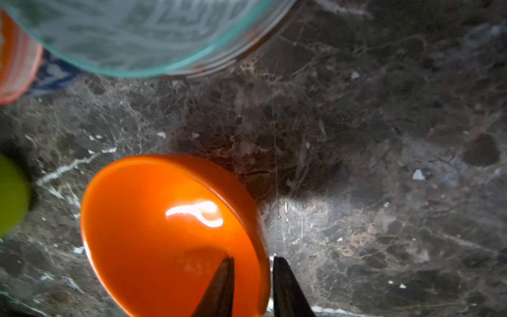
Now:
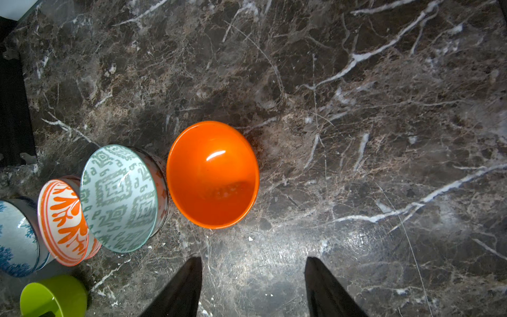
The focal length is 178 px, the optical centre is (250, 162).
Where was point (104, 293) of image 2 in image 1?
[62, 195]
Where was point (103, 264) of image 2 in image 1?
[59, 145]
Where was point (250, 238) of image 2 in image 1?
[417, 175]
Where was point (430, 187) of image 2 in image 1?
out of view
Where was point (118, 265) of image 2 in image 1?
[89, 154]
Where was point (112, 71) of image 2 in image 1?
out of view
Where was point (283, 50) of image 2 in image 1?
out of view
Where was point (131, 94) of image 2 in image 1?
out of view
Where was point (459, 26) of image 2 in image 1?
out of view
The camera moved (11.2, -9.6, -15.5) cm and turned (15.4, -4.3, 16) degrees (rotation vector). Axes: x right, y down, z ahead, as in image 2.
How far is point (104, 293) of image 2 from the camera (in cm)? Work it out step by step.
In image 1: (62, 195)
Lens distortion: small, but non-square pixels can throw off triangulation
Depth ≈ 33.6 cm
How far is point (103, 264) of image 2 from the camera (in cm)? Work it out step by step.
In image 1: (59, 145)
Lens distortion: small, but non-square pixels can throw off triangulation
Depth ≈ 33.1 cm
